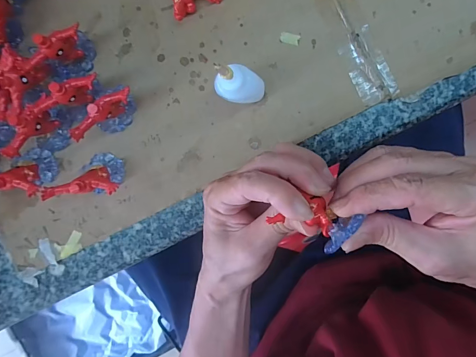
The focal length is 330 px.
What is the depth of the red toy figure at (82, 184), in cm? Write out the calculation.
Edges: (43, 188), (123, 181)
Physical size ≈ 6.1 cm
Size in the image = √((123 − 43)² + (188 − 181)²) = 80 px
Distance from the camera = focal length × physical size ÷ size in the image = 330 × 6.1 ÷ 80 = 25.2 cm
